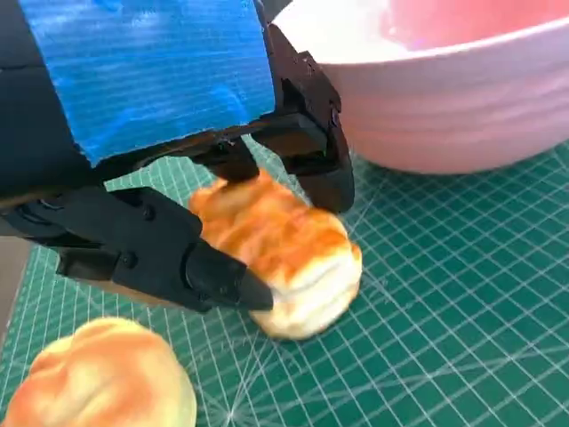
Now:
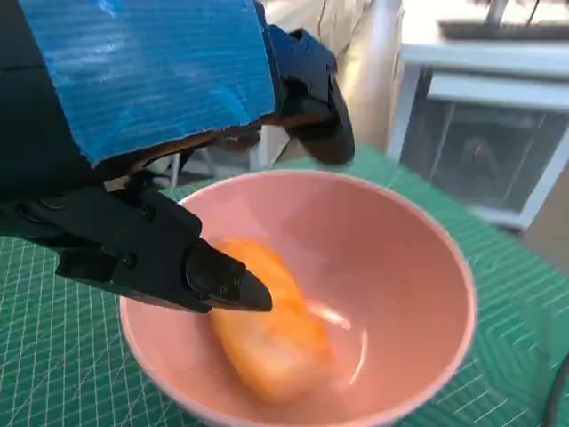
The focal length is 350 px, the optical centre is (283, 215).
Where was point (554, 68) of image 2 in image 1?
out of view
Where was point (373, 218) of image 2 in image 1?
out of view
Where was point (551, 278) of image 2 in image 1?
out of view
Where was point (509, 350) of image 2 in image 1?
out of view
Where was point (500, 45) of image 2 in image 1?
out of view
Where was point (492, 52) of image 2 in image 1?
out of view
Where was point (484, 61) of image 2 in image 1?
out of view
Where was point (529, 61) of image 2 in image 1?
out of view
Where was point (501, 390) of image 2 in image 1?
out of view
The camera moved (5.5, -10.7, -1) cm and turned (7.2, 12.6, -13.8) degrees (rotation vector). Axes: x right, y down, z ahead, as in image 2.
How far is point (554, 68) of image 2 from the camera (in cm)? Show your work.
Same point in image 1: out of view, so can't triangulate
Depth ≈ 75.8 cm
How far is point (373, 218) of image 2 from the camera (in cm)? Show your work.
Same point in image 1: out of view, so can't triangulate
Depth ≈ 26.5 cm
